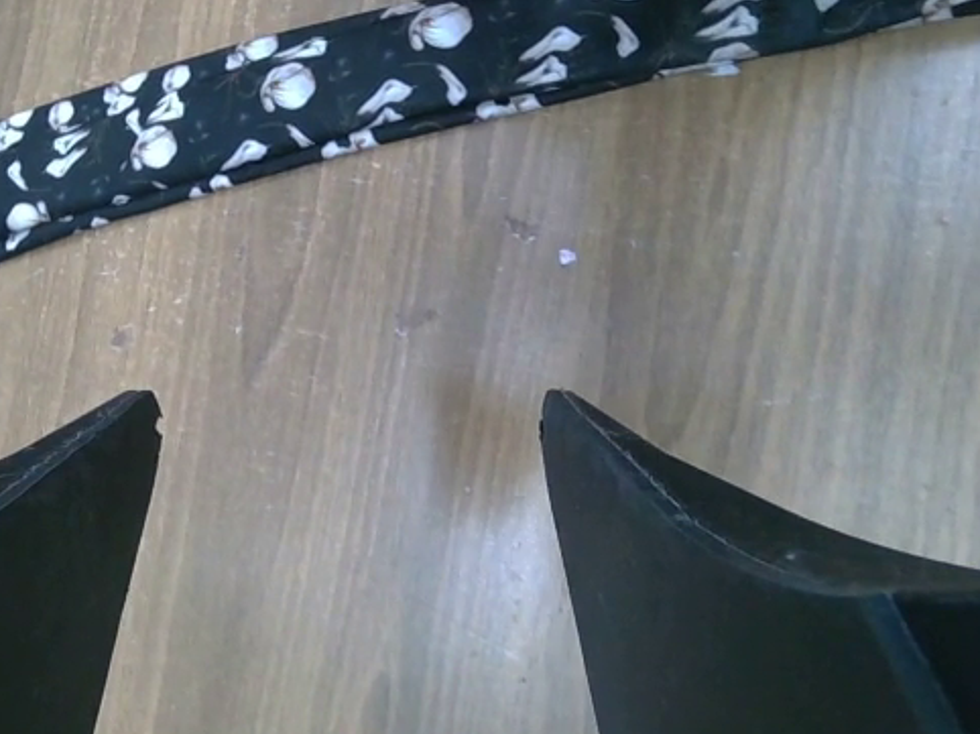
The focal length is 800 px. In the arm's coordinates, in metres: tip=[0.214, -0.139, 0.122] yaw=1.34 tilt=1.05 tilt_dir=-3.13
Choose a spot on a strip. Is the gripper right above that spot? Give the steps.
Strip: at (143, 143)
Spot straight below the gripper: (490, 410)
Error right in the picture ≈ -0.125 m
Error up in the picture ≈ 0.097 m
Picture right, in the arm's axes = (cos(yaw), sin(yaw)) = (cos(1.34), sin(1.34)) = (0.229, 0.973)
Picture up, in the arm's axes = (-sin(yaw), cos(yaw)) = (-0.973, 0.229)
Move = error right × picture right + error up × picture up = -0.125 × (0.229, 0.973) + 0.097 × (-0.973, 0.229) = (-0.123, -0.099) m
Goal = tip + move = (0.214, -0.139) + (-0.123, -0.099) = (0.091, -0.238) m
Distance to move = √((-0.123)² + (-0.099)²) = 0.158 m
Lined up (within 0.02 m)? 0.158 ≥ 0.02, so no
